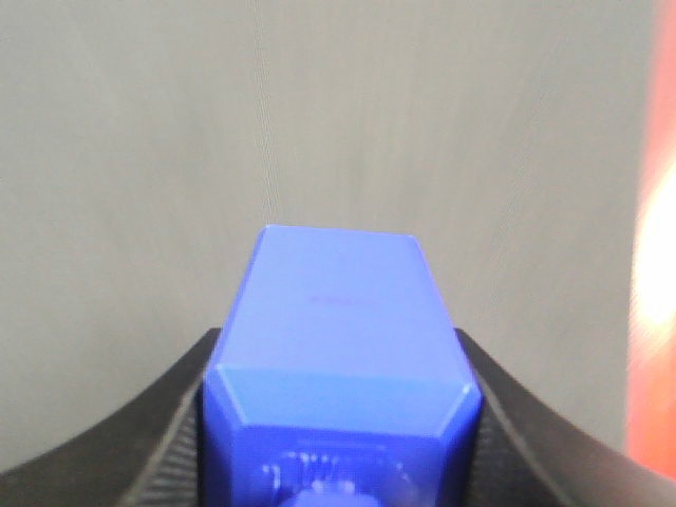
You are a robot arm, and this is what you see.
Question: Which sits closer to the camera, the surface at 427,358 or the surface at 451,190, in this frame?
Answer: The surface at 427,358.

Question: Which sits closer to the camera, the surface at 235,337 or the surface at 391,98, in this frame?
Answer: The surface at 235,337.

Question: What's the range from the camera to the surface at 470,32?
Answer: 38.3 centimeters.

Question: Distance of the surface at 470,32 relative to the surface at 451,190?
Answer: 12.3 centimeters.

Question: Find the depth of the surface at 176,279.
Answer: 33.6 centimeters.

Question: If I'm looking through this camera, how far away is the surface at 597,188?
Answer: 35.6 centimeters.

